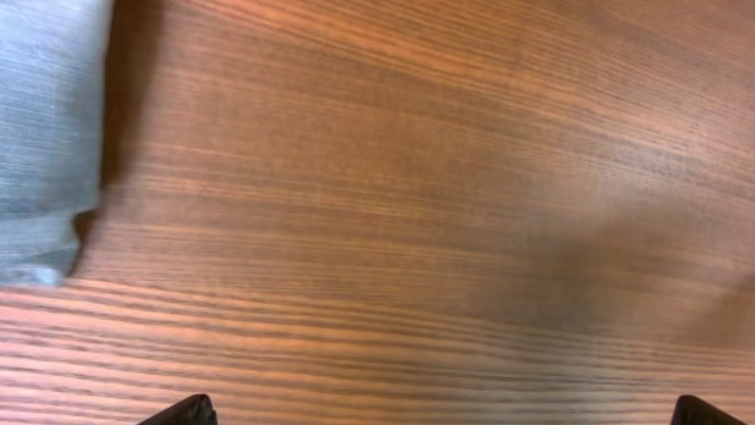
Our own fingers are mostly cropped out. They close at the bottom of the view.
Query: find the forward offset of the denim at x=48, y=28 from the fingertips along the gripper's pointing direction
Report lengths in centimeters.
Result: about 8.9 cm
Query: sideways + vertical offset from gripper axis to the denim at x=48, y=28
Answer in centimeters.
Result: left by 12.3 cm; up by 7.2 cm
